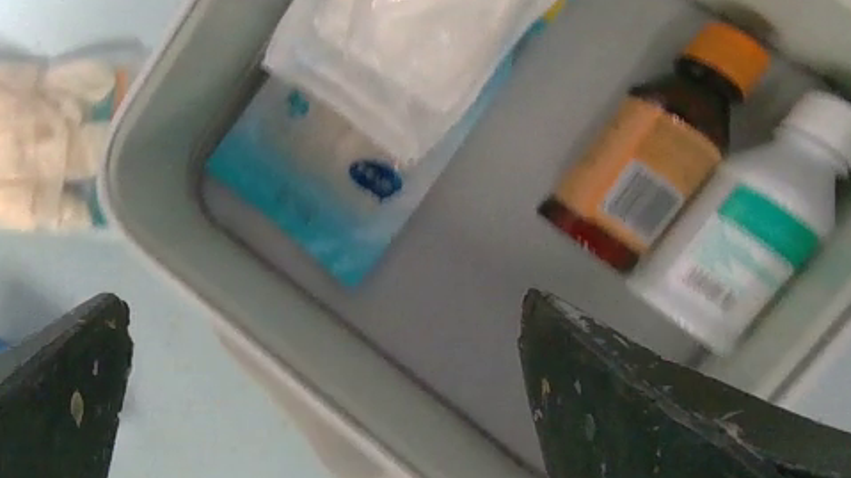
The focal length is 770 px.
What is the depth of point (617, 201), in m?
0.286
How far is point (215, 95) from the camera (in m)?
0.350
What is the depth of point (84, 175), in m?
0.398
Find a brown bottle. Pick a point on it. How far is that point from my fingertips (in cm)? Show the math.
Where the fingertips would meet: at (322, 306), depth ≈ 14.9 cm
Brown bottle: at (642, 171), depth ≈ 28.4 cm
Ahead = object depth − fingertip depth = 28.4 − 14.9 = 13.5 cm
Right of the fingertips ≈ 11.8 cm
Down from the fingertips ≈ -3.5 cm
Total distance = √(ahead² + right² + down²) = √(13.5² + 11.8² + (-3.5)²) = 18.3 cm
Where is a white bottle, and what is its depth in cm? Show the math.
Position in the image: (741, 242)
Edges: (715, 175), (813, 254)
Apparent size = √((813 − 715)² + (254 − 175)²) = 126 px
Physical size ≈ 4.3 cm
Depth = focal length × physical size ÷ apparent size = 770 × 4.3 ÷ 126 = 26.3 cm
